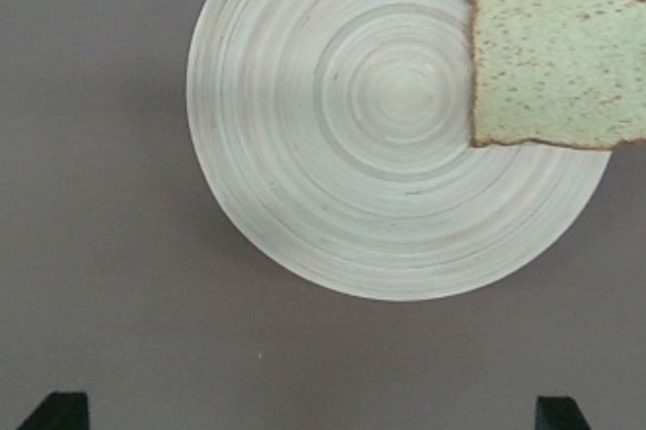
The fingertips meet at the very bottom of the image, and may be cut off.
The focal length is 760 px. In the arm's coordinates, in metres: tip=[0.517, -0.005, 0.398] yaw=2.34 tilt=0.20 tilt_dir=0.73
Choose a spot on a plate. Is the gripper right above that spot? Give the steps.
Plate: pixel (329, 53)
Going straight down, the gripper lands at: (352, 58)
Offset right in the picture: about -0.017 m
Offset up in the picture: about 0.004 m
Picture right, in the arm's axes = (cos(yaw), sin(yaw)) = (cos(2.34), sin(2.34)) = (-0.696, 0.718)
Picture up, in the arm's axes = (-sin(yaw), cos(yaw)) = (-0.718, -0.696)
Move = offset right * picture right + offset up * picture up = -0.017 * (-0.696, 0.718) + 0.004 * (-0.718, -0.696) = (0.009, -0.015) m
Goal = tip + move = (0.517, -0.005) + (0.009, -0.015) = (0.526, -0.020) m
Distance to move = sqrt(0.009^2 + (-0.015)^2) = 0.017 m
Lined up (within 0.02 m)? 0.017 < 0.02, so yes
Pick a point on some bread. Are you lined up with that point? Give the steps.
Bread: pixel (580, 67)
Going straight down, the gripper lands at: (352, 58)
Offset right in the picture: about 0.151 m
Offset up in the picture: about -0.002 m
Picture right, in the arm's axes = (cos(yaw), sin(yaw)) = (cos(2.34), sin(2.34)) = (-0.696, 0.718)
Picture up, in the arm's axes = (-sin(yaw), cos(yaw)) = (-0.718, -0.696)
Move = offset right * picture right + offset up * picture up = 0.151 * (-0.696, 0.718) + (-0.002) * (-0.718, -0.696) = (-0.104, 0.110) m
Goal = tip + move = (0.517, -0.005) + (-0.104, 0.110) = (0.413, 0.105) m
Distance to move = sqrt((-0.104)^2 + 0.110^2) = 0.151 m
Lined up (within 0.02 m)? 0.151 >= 0.02, so no
